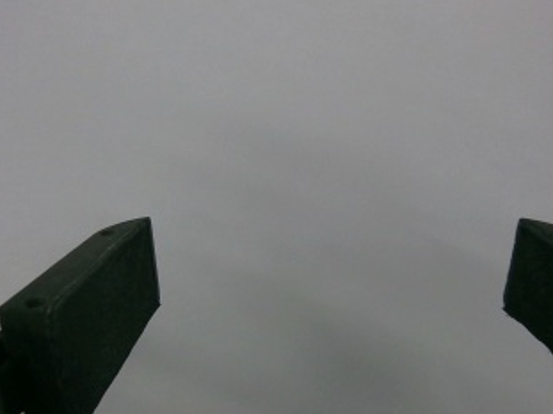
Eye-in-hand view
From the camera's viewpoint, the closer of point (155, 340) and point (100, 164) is point (155, 340).
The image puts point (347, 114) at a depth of 193 millimetres.
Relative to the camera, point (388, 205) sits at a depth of 167 millimetres.
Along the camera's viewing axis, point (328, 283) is 145 millimetres out.
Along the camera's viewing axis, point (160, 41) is 203 millimetres out.
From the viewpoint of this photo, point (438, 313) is 144 millimetres away.
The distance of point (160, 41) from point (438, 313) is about 185 millimetres.
